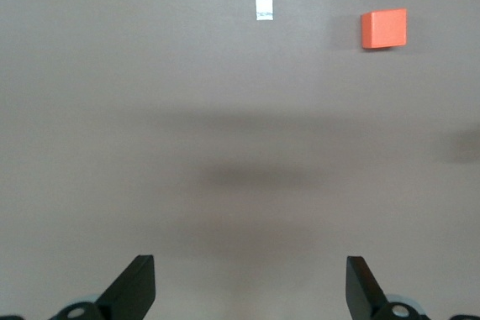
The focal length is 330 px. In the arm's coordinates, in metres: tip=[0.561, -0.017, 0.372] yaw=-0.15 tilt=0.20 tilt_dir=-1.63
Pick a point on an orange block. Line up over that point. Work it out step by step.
Orange block: pixel (383, 27)
Going straight down, the gripper lands at: (260, 112)
Gap right in the picture ≈ 0.175 m
Gap up in the picture ≈ 0.127 m
Picture right, in the arm's axes = (cos(yaw), sin(yaw)) = (cos(-0.15), sin(-0.15)) = (0.989, -0.149)
Picture up, in the arm's axes = (-sin(yaw), cos(yaw)) = (0.149, 0.989)
Move = gap right × picture right + gap up × picture up = 0.175 × (0.989, -0.149) + 0.127 × (0.149, 0.989) = (0.192, 0.100) m
Goal = tip + move = (0.561, -0.017) + (0.192, 0.100) = (0.753, 0.083) m
Distance to move = √(0.192² + 0.100²) = 0.216 m
Lined up already (within 0.02 m)? 0.216 ≥ 0.02, so no
